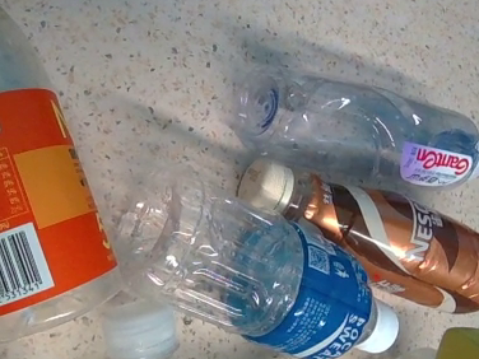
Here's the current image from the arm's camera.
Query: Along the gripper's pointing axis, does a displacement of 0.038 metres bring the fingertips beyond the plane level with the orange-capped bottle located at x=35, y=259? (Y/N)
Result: N.
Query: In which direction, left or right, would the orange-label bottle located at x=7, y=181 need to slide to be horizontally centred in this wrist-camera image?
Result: Right.
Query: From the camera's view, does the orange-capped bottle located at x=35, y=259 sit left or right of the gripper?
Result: Left.
